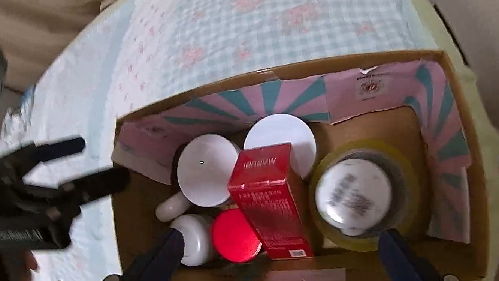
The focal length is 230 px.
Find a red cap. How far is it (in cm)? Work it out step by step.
Location: (236, 235)
Edge pixels: (217, 215), (249, 261)
Span in the image = √((249 - 217)² + (261 - 215)²) = 56 px
True span ≈ 5.3 cm
Distance from the camera = focal length · true span / span in the image = 230 · 5.3 / 56 = 21.8 cm
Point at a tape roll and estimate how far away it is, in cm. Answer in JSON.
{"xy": [410, 178], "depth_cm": 18.1}
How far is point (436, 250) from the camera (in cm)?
14.8
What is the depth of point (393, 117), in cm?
22.1
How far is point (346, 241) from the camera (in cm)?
18.8
